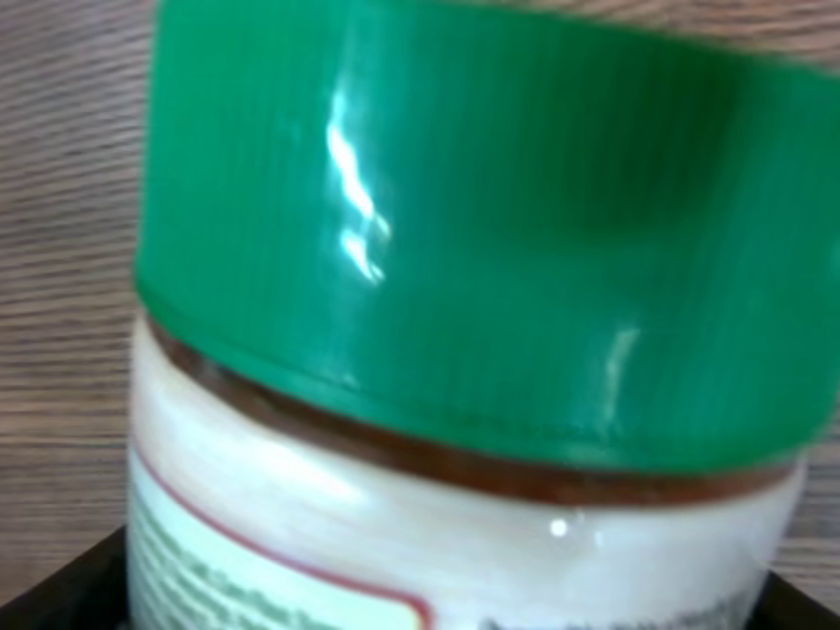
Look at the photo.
EE-frame delta to the green lid:
right 0.018 meters; up 0.046 meters; forward 0.017 meters
